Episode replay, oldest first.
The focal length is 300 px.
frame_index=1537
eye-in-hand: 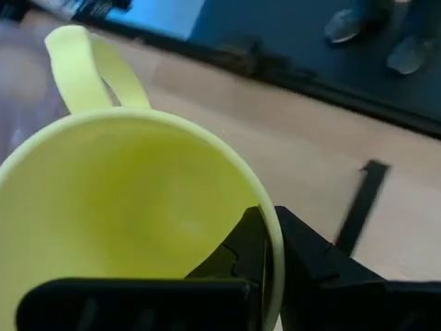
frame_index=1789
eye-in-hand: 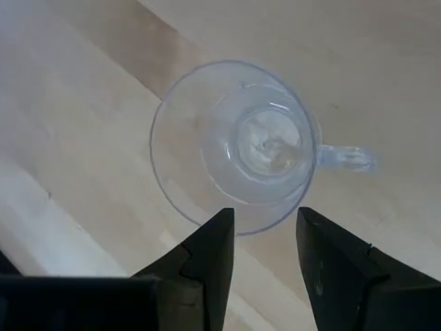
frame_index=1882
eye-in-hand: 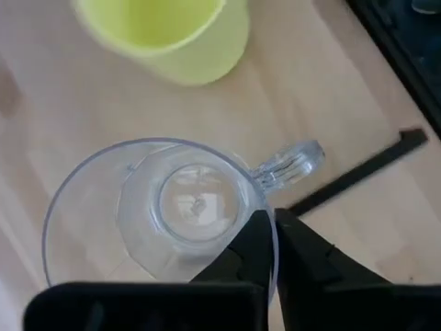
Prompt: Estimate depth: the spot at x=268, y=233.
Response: 81 millimetres

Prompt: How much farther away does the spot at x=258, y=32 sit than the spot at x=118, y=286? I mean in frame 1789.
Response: 158 millimetres

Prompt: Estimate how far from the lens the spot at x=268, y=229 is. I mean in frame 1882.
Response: 84 millimetres

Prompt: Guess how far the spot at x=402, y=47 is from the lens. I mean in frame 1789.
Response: 161 millimetres

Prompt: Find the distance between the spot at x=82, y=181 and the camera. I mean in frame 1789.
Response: 267 millimetres

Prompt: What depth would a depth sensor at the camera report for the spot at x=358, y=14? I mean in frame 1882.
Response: 348 millimetres

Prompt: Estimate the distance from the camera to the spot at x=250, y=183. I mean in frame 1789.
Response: 205 millimetres

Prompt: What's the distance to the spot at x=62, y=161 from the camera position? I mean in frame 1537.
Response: 106 millimetres

